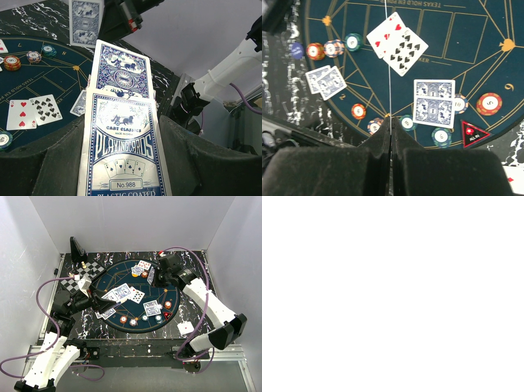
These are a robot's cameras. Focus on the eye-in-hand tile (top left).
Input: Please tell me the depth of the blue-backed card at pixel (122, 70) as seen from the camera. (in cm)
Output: 16.9 centimetres
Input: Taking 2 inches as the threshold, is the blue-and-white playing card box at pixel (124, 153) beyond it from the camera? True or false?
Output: true
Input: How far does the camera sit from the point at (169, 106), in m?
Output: 0.673 metres
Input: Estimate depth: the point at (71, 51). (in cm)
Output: 63.9 centimetres
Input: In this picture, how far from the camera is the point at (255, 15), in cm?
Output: 60.6 centimetres
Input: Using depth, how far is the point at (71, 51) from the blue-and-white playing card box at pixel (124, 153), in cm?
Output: 60.1 centimetres
